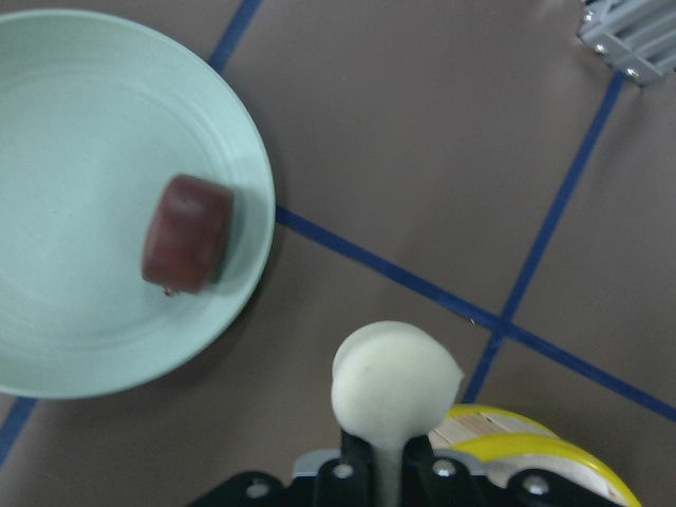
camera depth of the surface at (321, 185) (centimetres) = 30
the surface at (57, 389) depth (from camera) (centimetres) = 25
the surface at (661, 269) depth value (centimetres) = 37
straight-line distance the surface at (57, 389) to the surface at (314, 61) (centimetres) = 23
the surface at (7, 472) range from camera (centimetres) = 26
